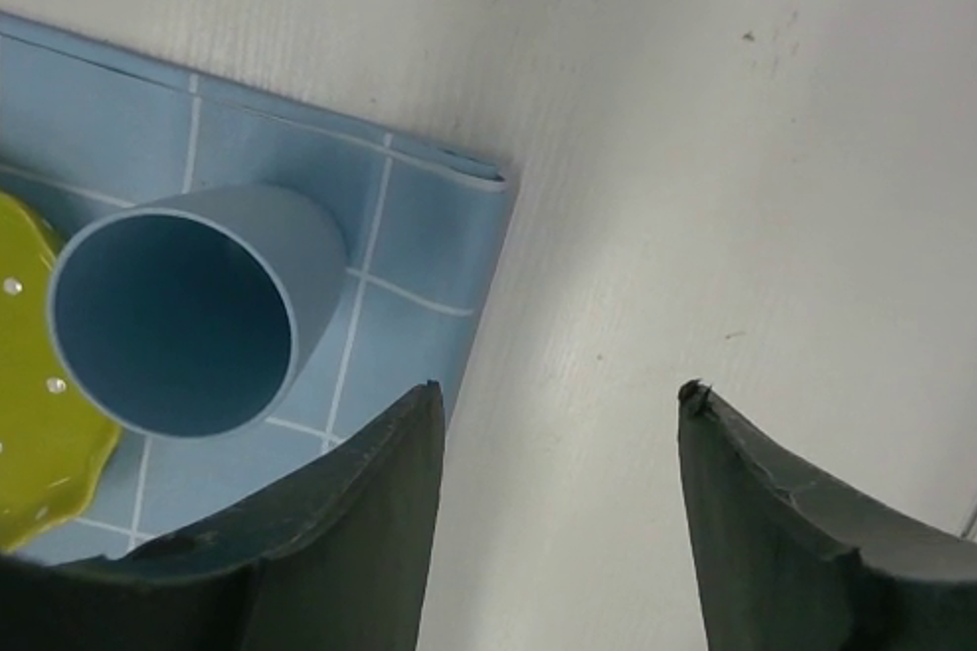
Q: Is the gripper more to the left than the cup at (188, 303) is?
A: No
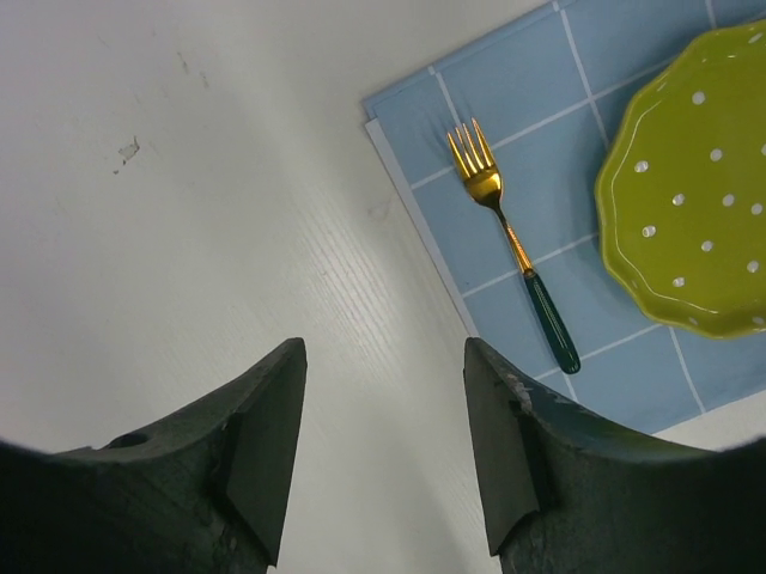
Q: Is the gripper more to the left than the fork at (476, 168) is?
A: Yes
